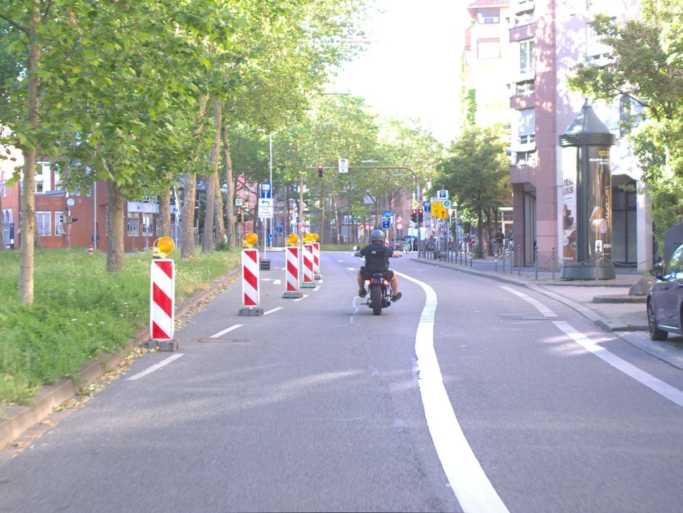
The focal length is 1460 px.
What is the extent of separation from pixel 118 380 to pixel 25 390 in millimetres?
3633

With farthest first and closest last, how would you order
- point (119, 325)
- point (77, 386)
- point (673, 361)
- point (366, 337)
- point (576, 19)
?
point (576, 19) > point (366, 337) > point (673, 361) > point (119, 325) > point (77, 386)

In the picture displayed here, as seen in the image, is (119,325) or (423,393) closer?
(423,393)

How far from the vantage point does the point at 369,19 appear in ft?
172

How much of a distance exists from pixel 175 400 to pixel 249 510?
17.2 feet

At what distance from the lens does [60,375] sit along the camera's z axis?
13046mm

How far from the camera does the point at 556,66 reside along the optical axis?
5586cm

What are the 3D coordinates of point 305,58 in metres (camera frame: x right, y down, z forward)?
(-1.34, -7.32, 54.62)

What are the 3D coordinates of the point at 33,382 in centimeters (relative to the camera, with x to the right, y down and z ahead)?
(-253, 103, 1202)

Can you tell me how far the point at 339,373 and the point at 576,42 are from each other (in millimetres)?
40944

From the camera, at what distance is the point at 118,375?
15268 millimetres

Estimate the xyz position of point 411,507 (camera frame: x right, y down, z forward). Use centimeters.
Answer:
(39, 139, 816)

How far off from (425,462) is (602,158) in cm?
3450

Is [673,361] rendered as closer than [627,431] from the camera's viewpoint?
No

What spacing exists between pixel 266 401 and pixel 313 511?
520cm

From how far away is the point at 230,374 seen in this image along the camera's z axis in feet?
51.5

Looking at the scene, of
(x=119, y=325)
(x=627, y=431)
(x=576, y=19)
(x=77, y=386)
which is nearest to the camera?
(x=627, y=431)

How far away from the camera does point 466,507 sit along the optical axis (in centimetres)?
822

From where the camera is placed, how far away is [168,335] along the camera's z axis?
18.9 meters

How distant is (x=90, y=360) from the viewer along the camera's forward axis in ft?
47.7

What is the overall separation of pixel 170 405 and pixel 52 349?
1.44 m

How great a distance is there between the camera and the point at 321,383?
14.8 meters

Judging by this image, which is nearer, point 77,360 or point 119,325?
point 77,360
